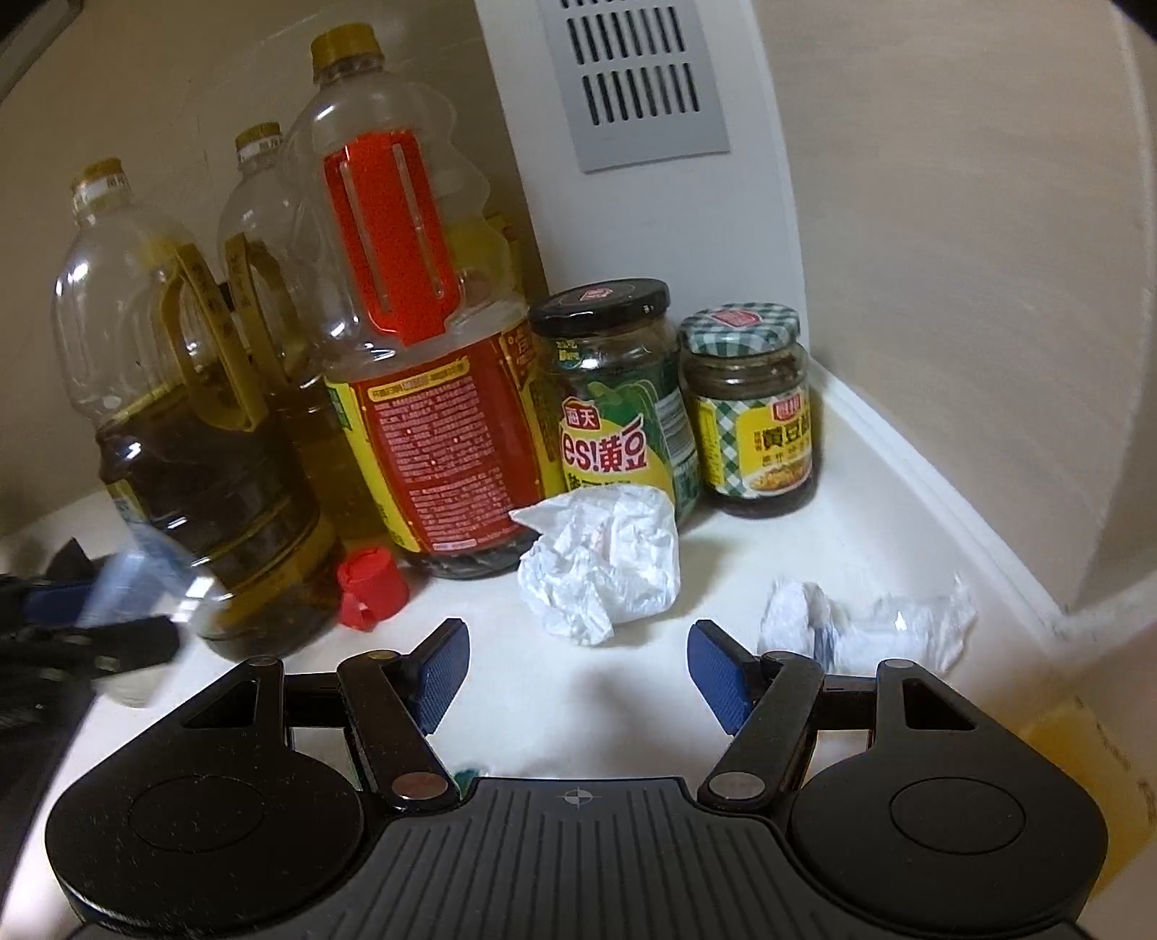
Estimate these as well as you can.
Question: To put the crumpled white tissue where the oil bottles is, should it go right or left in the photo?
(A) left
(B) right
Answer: A

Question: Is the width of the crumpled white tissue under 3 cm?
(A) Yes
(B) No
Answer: B

